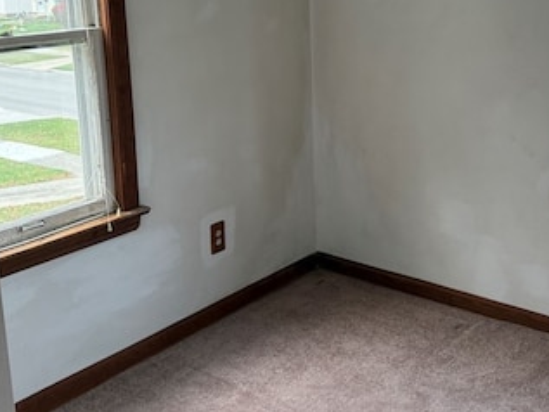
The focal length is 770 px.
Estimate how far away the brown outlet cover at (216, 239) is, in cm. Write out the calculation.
Edges: (218, 210), (218, 261)
Real span ~ 21.6 cm
Apparent span = 261 - 210 = 51 px
Depth = focal length * real span / apparent span = 770 * 21.6 / 51 = 326.1 cm
